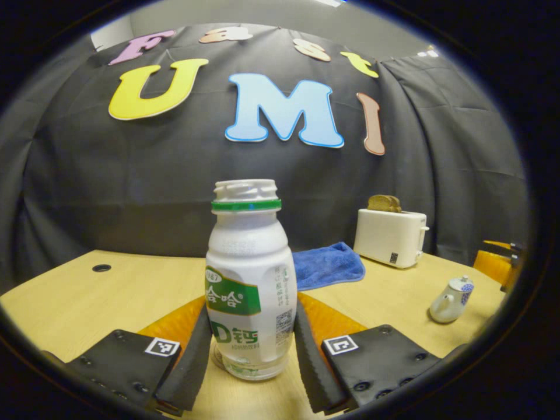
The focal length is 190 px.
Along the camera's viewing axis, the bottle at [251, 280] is 8.2 cm out.
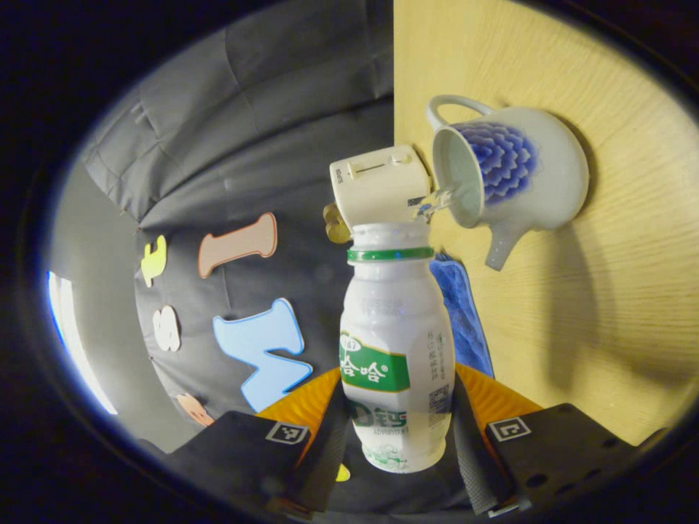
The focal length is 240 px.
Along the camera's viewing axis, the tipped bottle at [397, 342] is 8.3 cm out.
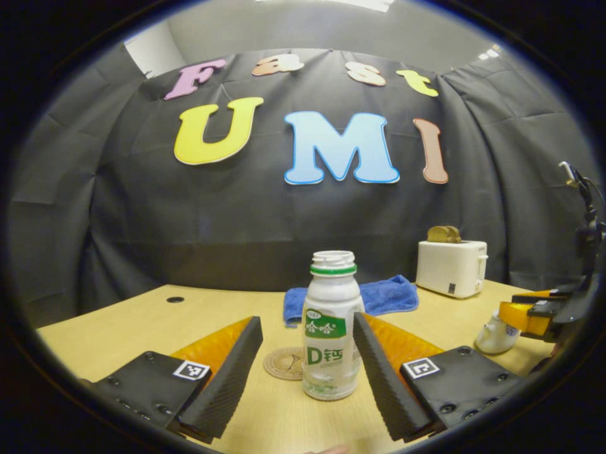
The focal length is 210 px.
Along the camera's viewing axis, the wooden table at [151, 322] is 28.8 cm out.
